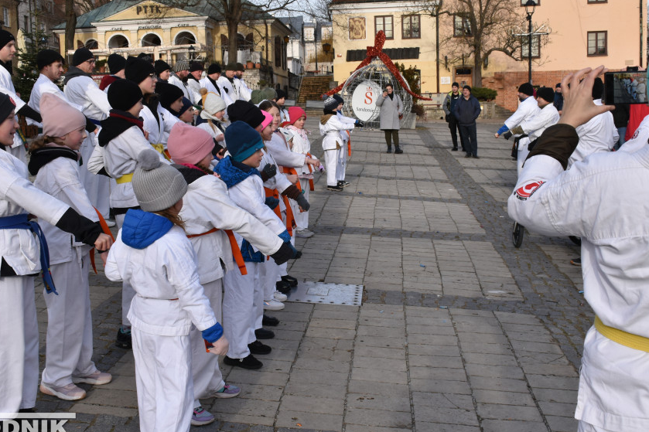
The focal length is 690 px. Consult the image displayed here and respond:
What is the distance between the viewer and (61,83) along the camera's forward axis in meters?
19.1

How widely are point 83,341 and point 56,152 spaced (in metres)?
1.25

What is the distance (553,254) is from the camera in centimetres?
872

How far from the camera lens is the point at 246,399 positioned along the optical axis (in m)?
4.51

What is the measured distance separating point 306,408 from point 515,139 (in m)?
8.82

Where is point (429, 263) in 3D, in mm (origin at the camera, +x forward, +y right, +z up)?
(8124, 1232, -553)

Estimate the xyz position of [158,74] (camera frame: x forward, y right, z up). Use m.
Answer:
(9.44, -2.30, 1.95)

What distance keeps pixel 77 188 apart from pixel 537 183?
117 inches

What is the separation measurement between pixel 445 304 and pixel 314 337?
5.06 feet

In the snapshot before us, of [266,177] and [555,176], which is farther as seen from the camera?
[266,177]

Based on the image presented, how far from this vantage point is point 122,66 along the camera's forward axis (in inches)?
328

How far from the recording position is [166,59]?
1064 inches

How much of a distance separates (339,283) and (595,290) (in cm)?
500

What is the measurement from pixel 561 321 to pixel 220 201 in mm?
3504

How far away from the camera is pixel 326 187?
13.3 metres

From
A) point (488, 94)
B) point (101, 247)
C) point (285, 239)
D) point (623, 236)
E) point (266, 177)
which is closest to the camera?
point (623, 236)

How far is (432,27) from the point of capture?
49.5 m

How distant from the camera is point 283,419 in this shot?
4.22 metres

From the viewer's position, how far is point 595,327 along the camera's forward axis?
2.39 meters

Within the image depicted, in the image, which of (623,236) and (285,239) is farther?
(285,239)

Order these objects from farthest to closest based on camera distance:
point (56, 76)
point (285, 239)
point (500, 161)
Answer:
point (500, 161) → point (56, 76) → point (285, 239)

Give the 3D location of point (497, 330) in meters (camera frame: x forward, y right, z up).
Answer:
(5.89, 1.47, -0.97)

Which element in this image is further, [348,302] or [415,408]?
[348,302]
